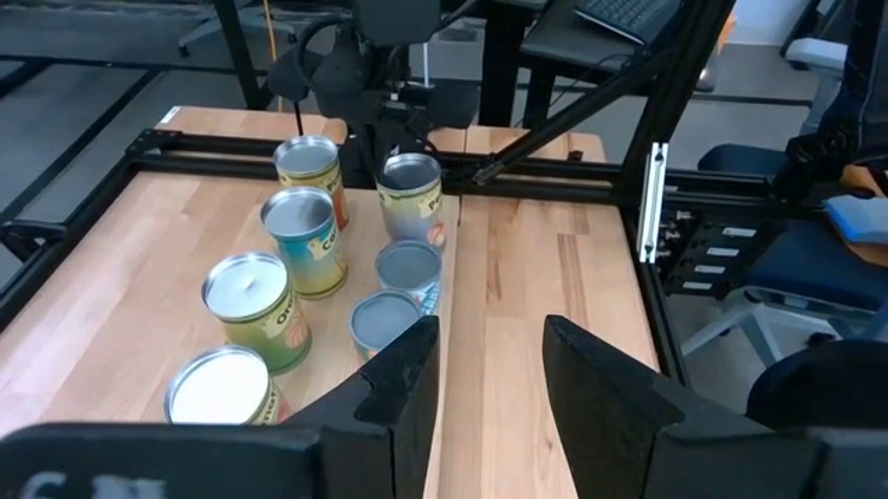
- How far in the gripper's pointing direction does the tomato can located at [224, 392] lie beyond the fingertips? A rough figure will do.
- 15 cm
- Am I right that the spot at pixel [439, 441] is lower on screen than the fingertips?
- yes
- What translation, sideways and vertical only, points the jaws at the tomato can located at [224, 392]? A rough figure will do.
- left 16 cm, down 14 cm
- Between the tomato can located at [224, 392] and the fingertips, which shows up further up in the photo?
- the fingertips
